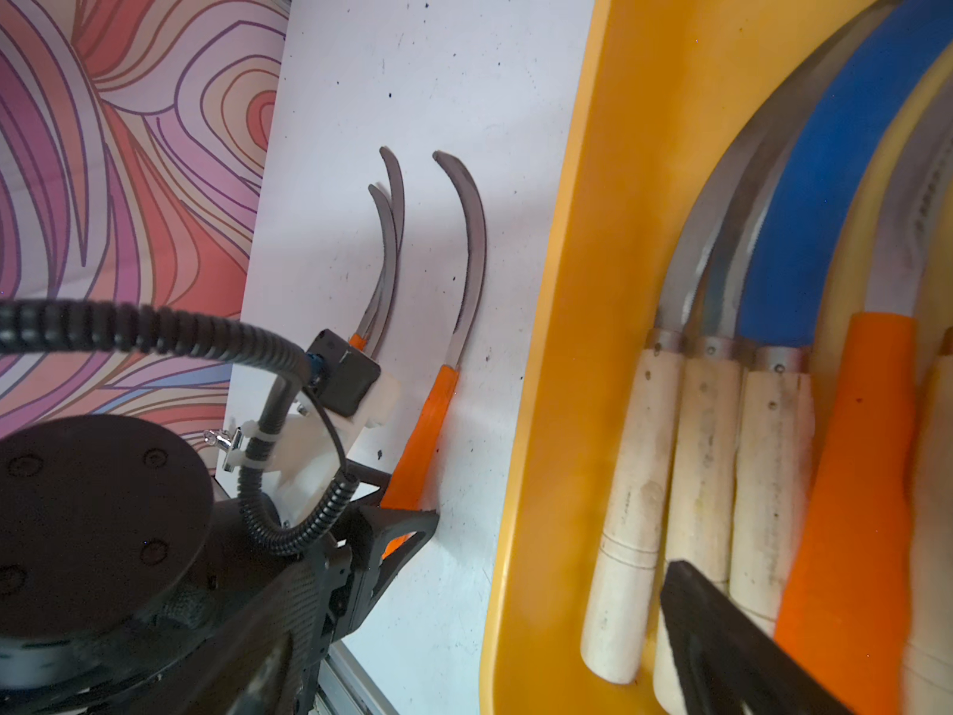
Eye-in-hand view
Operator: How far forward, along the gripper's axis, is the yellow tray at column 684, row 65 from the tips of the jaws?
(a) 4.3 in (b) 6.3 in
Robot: b
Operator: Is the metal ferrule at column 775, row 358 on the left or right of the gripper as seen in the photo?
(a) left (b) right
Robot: b
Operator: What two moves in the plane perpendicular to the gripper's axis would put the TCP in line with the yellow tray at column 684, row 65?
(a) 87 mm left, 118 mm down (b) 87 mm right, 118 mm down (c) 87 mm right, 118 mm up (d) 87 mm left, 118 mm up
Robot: c
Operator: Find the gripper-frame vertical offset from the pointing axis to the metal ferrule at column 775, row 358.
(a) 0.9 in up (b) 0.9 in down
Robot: a
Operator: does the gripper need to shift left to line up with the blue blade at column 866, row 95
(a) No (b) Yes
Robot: a
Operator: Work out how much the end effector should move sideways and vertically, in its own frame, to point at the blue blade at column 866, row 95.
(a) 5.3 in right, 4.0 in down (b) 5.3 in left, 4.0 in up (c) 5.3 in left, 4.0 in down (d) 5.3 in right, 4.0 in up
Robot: d
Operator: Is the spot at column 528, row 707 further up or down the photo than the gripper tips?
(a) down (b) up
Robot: a
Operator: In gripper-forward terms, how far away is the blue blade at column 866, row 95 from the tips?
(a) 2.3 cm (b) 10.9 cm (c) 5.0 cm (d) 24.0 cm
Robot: b
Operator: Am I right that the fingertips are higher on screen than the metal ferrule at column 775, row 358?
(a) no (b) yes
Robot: a
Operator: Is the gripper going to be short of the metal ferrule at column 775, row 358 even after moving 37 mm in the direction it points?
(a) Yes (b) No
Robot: a
